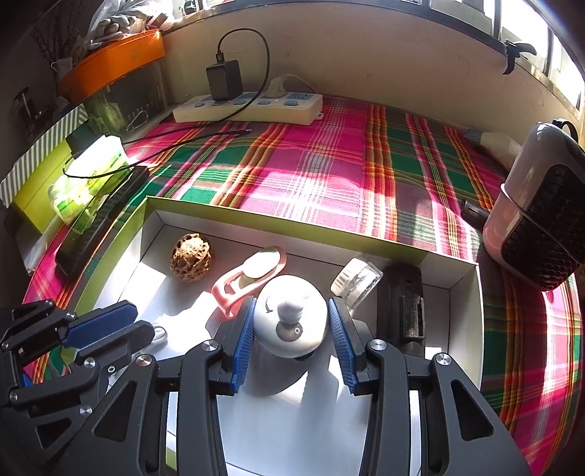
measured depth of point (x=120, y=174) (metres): 0.236
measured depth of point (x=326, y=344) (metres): 0.119
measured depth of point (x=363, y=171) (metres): 0.207
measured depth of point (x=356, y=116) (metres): 0.288
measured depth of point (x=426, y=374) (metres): 0.062
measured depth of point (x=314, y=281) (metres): 0.140
